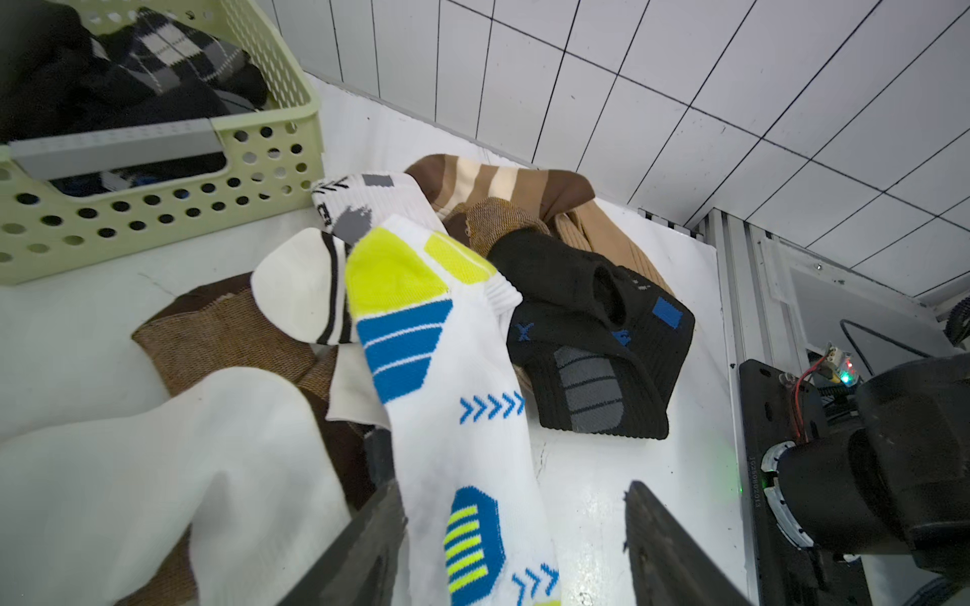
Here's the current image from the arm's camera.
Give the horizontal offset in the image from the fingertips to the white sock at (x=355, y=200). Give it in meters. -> Should be 0.100 meters to the left.
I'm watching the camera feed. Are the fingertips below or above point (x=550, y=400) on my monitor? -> In the shot, the fingertips are below point (x=550, y=400).
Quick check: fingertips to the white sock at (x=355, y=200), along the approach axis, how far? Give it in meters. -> 0.177 meters forward.
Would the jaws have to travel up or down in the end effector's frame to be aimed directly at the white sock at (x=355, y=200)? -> Shift up.
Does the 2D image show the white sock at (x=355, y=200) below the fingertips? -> No.
